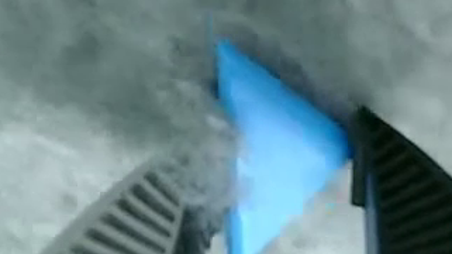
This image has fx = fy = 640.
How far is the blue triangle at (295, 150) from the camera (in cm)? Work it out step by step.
True span: about 1.9 cm
Endpoints: (235, 154), (347, 148)
Apparent span = sqrt((347 - 235)^2 + (154 - 148)^2) = 112 px
Depth = focal length * true span / apparent span = 640 * 1.9 / 112 = 10.9 cm
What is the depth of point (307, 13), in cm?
10.3
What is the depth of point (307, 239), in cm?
12.8
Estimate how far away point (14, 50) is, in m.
0.100
